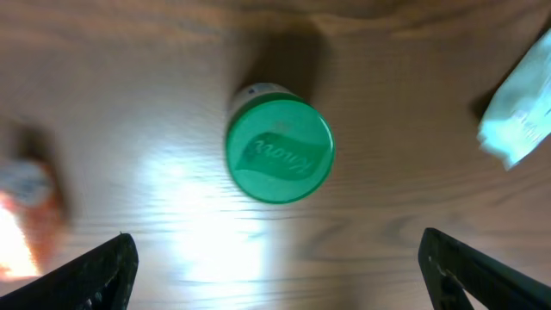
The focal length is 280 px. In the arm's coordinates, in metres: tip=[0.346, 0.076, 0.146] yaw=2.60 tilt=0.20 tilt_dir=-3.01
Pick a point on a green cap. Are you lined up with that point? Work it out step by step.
Green cap: pixel (280, 142)
Where the gripper would land: (253, 177)
Offset right in the picture ≈ 0.015 m
Offset up in the picture ≈ 0.020 m
Picture right, in the arm's axes = (cos(yaw), sin(yaw)) = (cos(2.60), sin(2.60)) = (-0.857, 0.516)
Picture up, in the arm's axes = (-sin(yaw), cos(yaw)) = (-0.516, -0.857)
Move = offset right × picture right + offset up × picture up = 0.015 × (-0.857, 0.516) + 0.020 × (-0.516, -0.857) = (-0.023, -0.009) m
Goal = tip + move = (0.346, 0.076) + (-0.023, -0.009) = (0.323, 0.067) m
Length of the move = √((-0.023)² + (-0.009)²) = 0.025 m
Lined up (within 0.02 m)? 0.025 ≥ 0.02, so no
